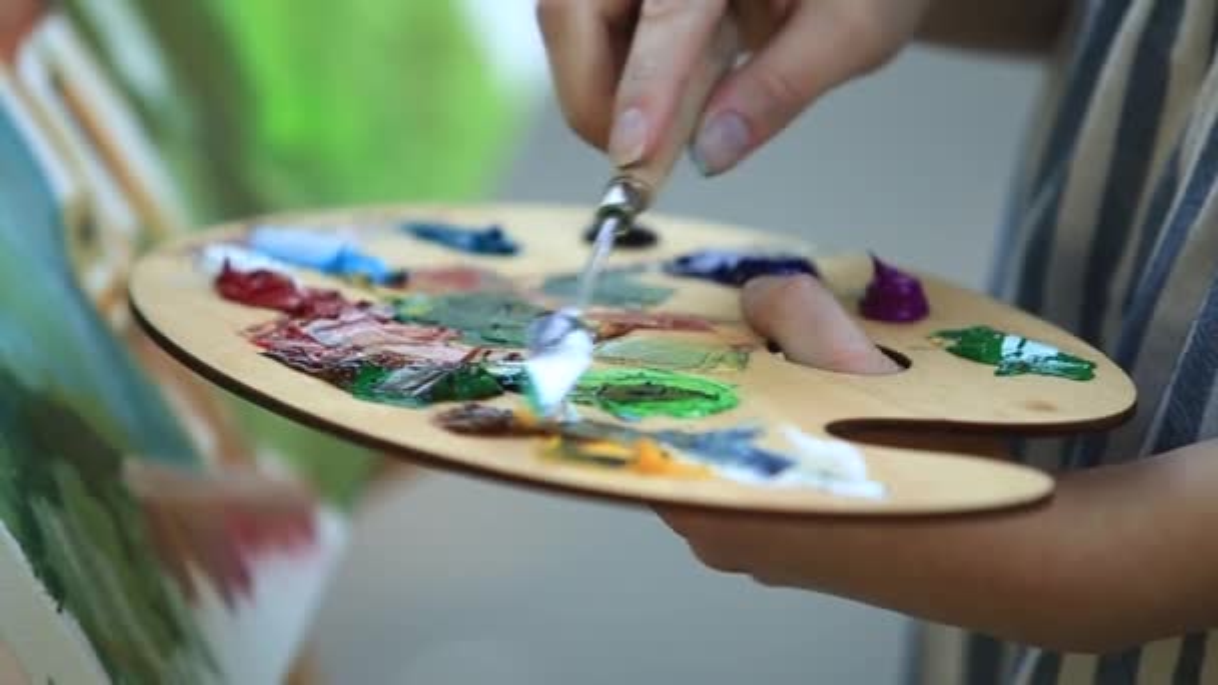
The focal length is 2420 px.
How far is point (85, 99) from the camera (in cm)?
100.9
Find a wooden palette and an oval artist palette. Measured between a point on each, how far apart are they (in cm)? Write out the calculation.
Wooden palette: pixel (764, 375), depth ~ 70.7 cm
Oval artist palette: pixel (636, 375), depth ~ 69.9 cm
Gap across the image ~ 3.8 cm
Depth gap = 70.7 - 69.9 = 0.8 cm
Straight-line distance = sqrt(gap across the image**2 + depth gap**2) = sqrt(3.8**2 + 0.8**2) = 3.9 cm
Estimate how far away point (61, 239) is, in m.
0.926
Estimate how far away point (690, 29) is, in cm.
76.7
